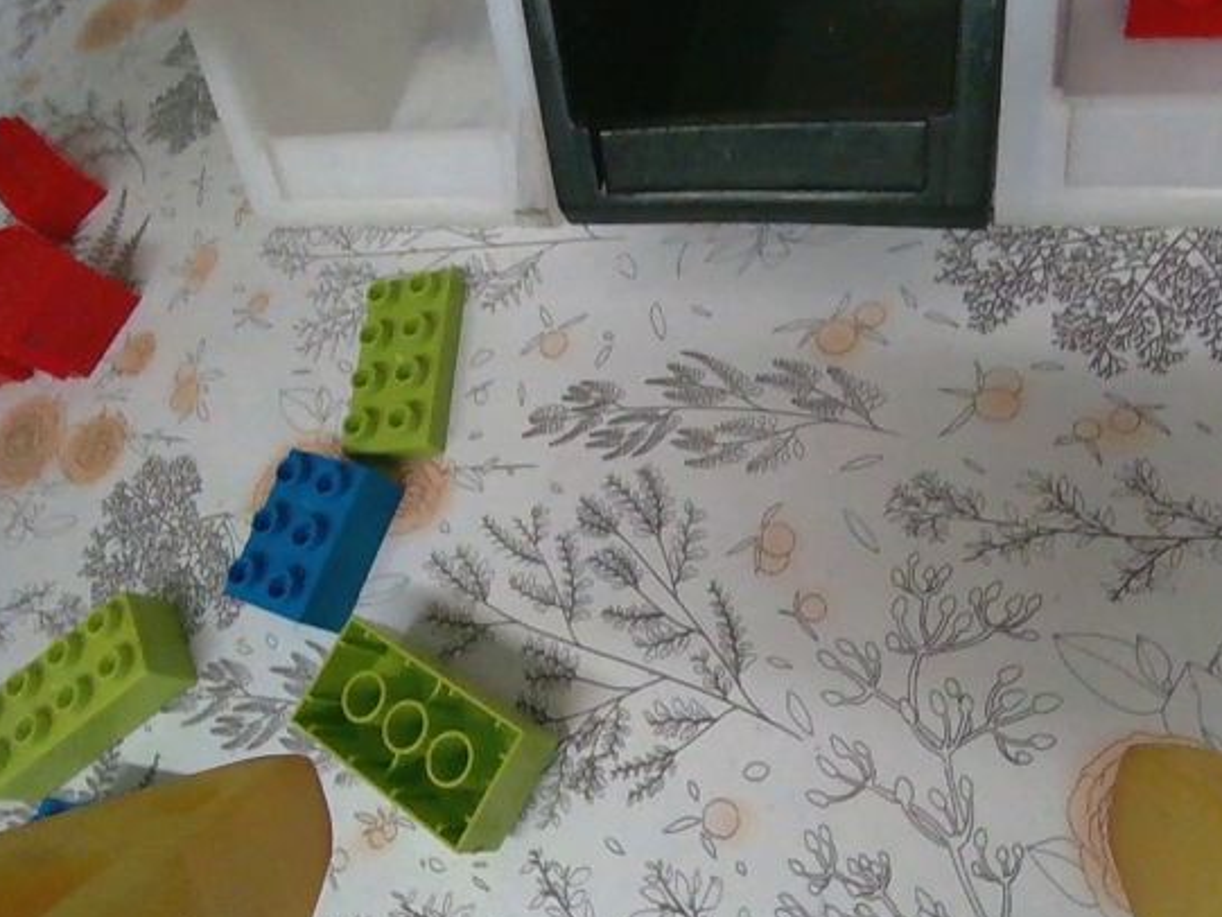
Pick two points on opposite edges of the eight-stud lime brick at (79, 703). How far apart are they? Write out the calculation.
True size: about 3.4 cm
Edge pixels: (43, 655), (111, 745)
Size in the image = sqrt((111 - 43)^2 + (745 - 655)^2) = 113 px
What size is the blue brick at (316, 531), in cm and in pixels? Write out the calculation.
True size: about 4.7 cm
Edge pixels: (280, 615), (347, 462)
Size in the image = sqrt((347 - 280)^2 + (615 - 462)^2) = 167 px
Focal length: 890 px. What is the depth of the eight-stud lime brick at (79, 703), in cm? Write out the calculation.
Distance from the camera = focal length * true size / size in the image = 890 * 3.4 / 113 = 26.8 cm
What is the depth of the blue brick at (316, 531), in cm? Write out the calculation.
Distance from the camera = focal length * true size / size in the image = 890 * 4.7 / 167 = 25.0 cm
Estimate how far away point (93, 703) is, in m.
0.26
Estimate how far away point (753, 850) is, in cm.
20.5
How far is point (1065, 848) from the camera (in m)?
0.19
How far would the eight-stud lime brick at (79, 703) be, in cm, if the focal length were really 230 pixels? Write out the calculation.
Distance from the camera = focal length * true size / size in the image = 230 * 3.4 / 113 = 6.9 cm
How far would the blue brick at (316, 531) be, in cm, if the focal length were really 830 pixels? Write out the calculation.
Distance from the camera = focal length * true size / size in the image = 830 * 4.7 / 167 = 23.4 cm
